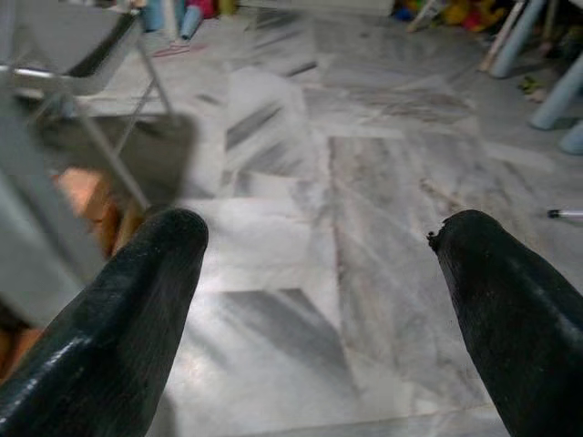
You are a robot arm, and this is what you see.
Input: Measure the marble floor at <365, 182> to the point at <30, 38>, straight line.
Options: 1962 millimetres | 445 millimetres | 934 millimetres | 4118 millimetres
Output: 934 millimetres
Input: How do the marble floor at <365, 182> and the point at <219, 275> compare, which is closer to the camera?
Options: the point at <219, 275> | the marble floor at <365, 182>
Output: the point at <219, 275>
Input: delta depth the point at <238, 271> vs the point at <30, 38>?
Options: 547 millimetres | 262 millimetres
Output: 262 millimetres
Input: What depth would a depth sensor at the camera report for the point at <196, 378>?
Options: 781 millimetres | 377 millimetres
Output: 781 millimetres
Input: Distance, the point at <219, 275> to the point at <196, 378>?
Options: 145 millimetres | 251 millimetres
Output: 251 millimetres
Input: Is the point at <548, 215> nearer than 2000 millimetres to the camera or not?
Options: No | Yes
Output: Yes
